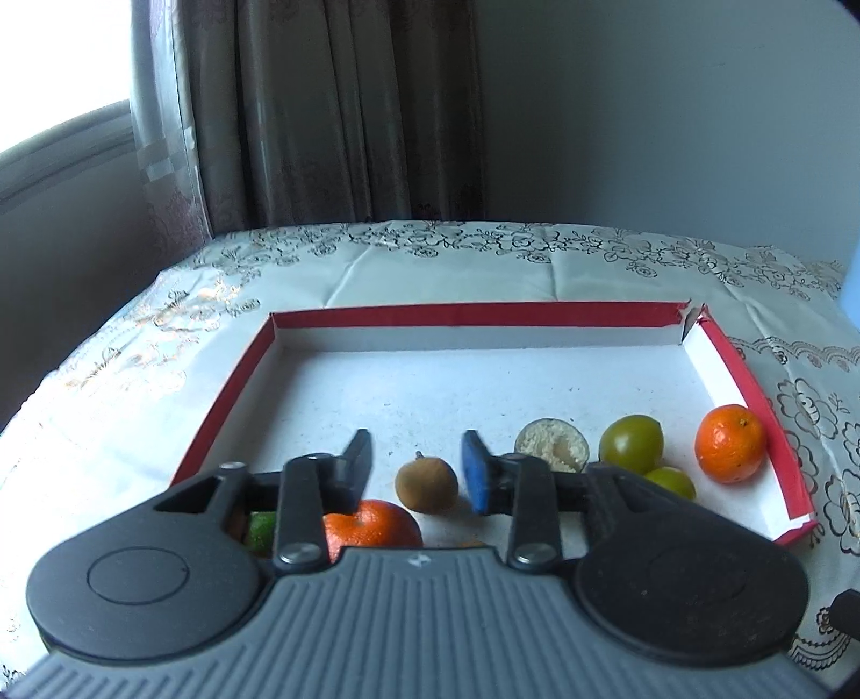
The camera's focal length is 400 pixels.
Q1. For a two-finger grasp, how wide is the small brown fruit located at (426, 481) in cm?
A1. 3.0 cm.

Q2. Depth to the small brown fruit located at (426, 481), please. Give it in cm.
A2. 16.8 cm.

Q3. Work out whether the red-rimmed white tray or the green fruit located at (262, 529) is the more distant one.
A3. The red-rimmed white tray.

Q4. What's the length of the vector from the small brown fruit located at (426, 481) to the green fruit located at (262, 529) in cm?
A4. 7.4 cm.

